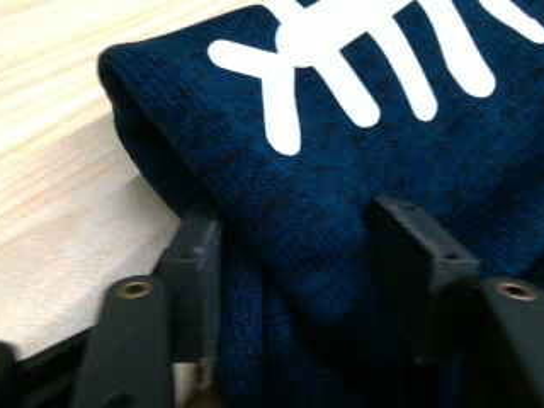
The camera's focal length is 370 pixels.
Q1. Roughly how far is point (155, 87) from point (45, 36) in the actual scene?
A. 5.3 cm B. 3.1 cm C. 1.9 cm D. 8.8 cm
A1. D

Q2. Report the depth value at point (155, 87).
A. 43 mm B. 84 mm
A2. B

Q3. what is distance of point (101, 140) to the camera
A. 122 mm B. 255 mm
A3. A

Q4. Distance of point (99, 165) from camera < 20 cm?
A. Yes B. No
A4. A

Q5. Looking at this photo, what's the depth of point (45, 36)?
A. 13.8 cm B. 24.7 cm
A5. A

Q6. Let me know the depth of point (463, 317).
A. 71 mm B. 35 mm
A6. A

